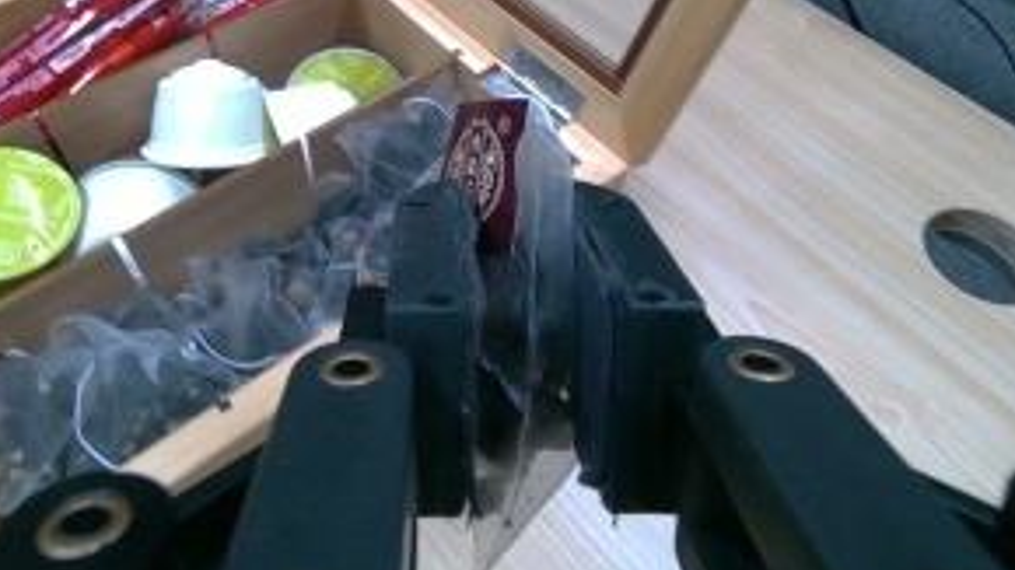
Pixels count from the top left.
Edge to edge, how wide is the cup at (x=211, y=127)? Measure in m.
0.041 m

Can you tell how far the cup at (x=211, y=127) is from the camera? Measure in m.
0.275 m

